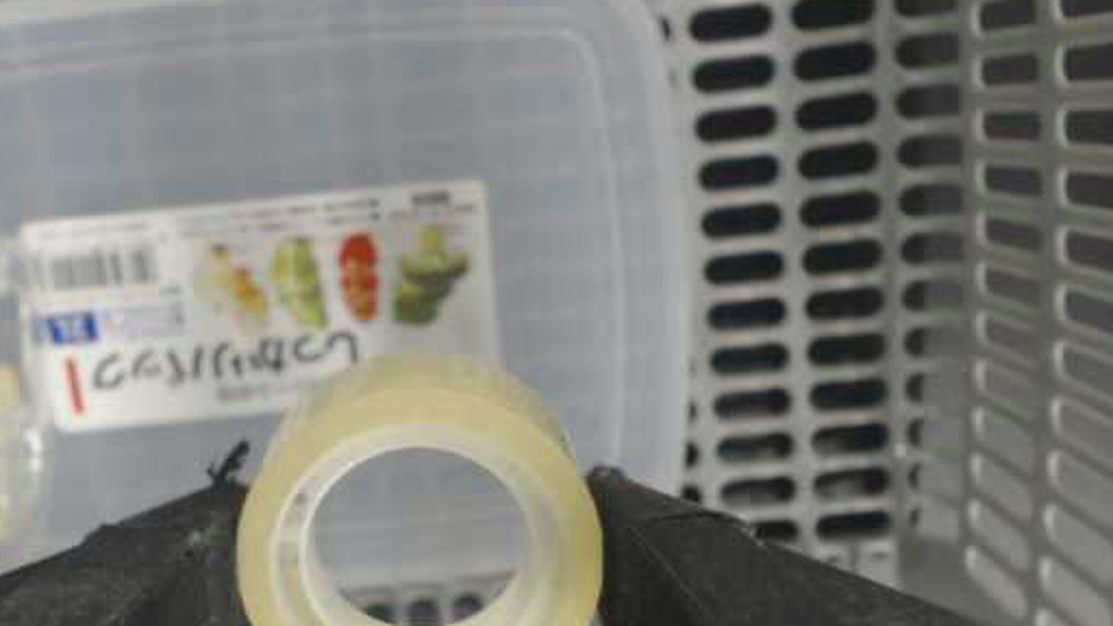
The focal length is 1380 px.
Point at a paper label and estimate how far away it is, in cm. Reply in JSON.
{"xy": [203, 311], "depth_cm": 34.6}
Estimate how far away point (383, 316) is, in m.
0.35
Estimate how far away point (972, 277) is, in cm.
40.6
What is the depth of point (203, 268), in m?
0.34
